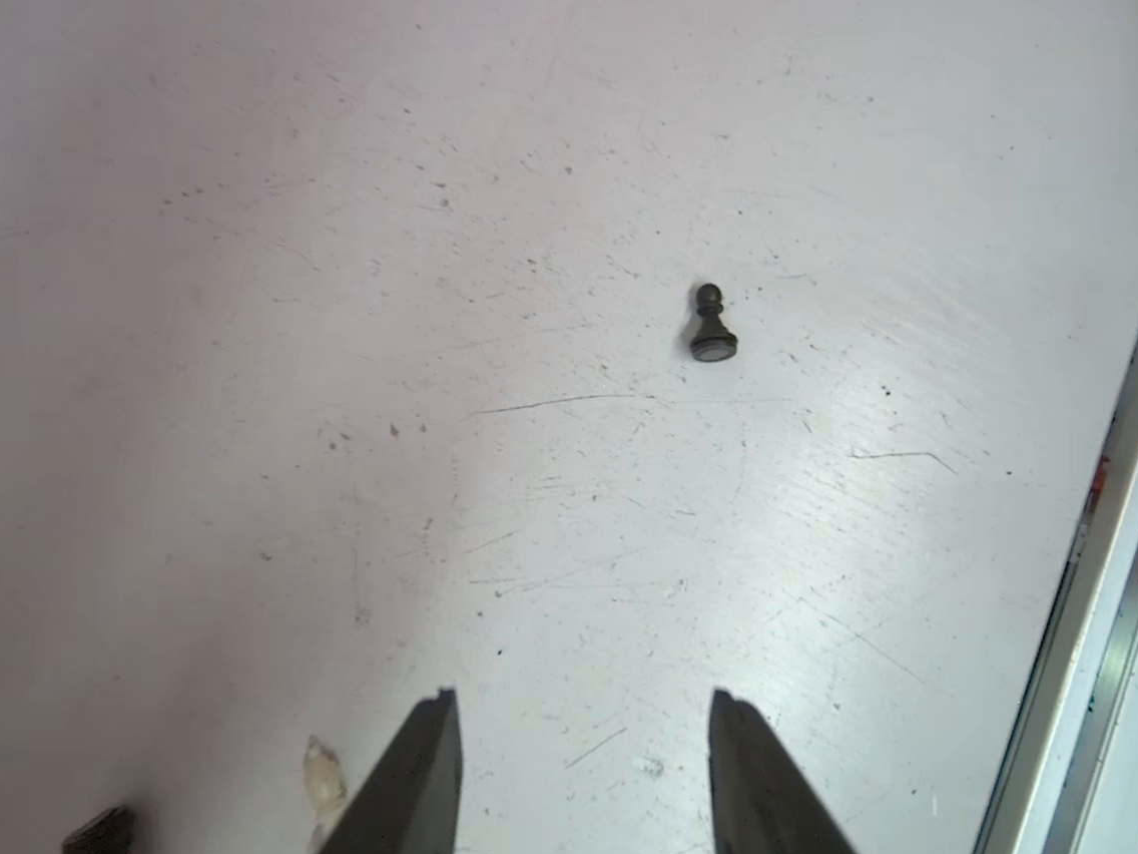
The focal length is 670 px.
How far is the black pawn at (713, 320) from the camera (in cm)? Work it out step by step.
True span ≈ 2.4 cm
Opposite edges: (713, 285), (713, 361)
Apparent span = 361 − 285 = 76 px
Depth = focal length × true span ÷ apparent span = 670 × 2.4 ÷ 76 = 21.2 cm
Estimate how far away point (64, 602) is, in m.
0.21
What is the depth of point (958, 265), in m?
0.24
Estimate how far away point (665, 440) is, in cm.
22.4
